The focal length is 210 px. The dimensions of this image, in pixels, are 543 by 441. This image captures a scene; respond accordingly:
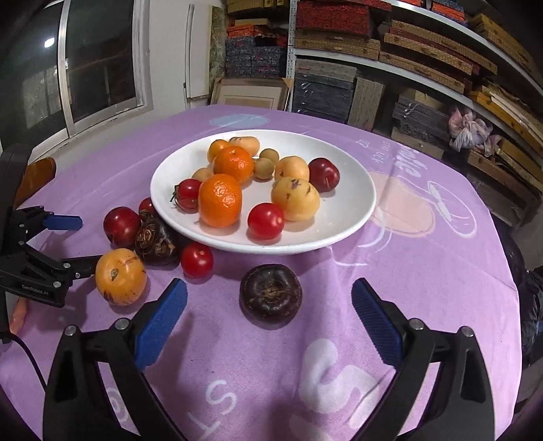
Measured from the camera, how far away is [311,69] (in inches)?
41.06

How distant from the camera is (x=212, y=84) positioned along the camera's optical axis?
1.364 m

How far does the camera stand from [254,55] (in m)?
1.188

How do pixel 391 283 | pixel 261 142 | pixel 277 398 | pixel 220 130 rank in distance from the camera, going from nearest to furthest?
pixel 277 398
pixel 391 283
pixel 261 142
pixel 220 130

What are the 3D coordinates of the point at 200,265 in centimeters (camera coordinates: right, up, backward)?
(-5.1, -3.1, -14.8)

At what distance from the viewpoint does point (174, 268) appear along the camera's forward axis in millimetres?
166

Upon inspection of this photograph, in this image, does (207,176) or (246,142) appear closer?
(207,176)

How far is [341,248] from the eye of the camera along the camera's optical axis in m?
0.193

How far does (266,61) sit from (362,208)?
1528 mm

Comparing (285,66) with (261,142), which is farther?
(285,66)

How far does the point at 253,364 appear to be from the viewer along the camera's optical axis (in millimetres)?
113

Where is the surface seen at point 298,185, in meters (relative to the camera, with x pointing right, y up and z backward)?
(0.025, 0.032, -0.172)

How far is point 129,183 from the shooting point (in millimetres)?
268

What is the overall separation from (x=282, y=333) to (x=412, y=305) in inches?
4.72

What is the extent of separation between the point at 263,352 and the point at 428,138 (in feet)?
4.317

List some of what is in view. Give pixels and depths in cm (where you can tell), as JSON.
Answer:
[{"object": "yellow-orange fruit", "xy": [120, 275], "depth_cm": 11.7}, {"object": "cherry tomato", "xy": [196, 260], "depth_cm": 14.8}, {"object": "white plate", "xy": [353, 217]}, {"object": "dark purple fruit", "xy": [270, 292], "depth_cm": 13.1}, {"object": "window", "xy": [84, 68]}, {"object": "red plum", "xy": [121, 226], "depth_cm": 15.8}]

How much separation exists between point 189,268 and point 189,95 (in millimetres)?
1631

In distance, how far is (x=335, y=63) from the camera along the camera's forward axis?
950 millimetres
